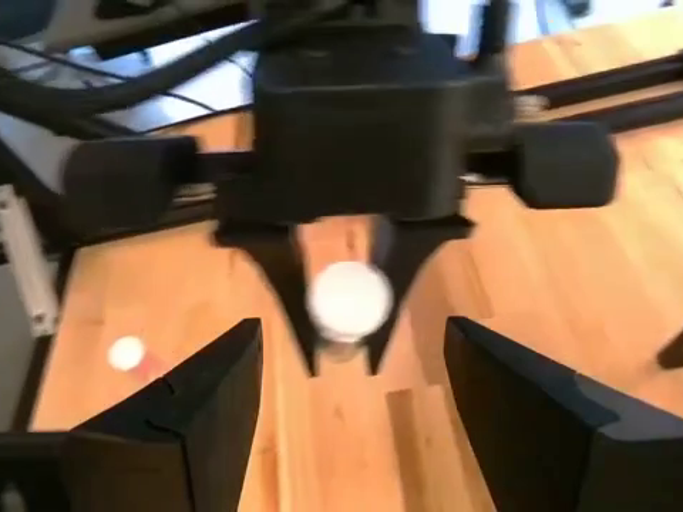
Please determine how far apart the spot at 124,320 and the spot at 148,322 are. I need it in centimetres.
2.7 centimetres
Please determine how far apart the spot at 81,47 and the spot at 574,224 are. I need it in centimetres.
72.1 centimetres
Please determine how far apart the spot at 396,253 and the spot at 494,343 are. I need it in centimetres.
8.9 centimetres
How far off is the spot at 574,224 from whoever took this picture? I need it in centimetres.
Depth: 42.0 centimetres.
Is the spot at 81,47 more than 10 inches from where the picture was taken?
Yep.
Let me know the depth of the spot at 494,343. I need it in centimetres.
9.0 centimetres or so.
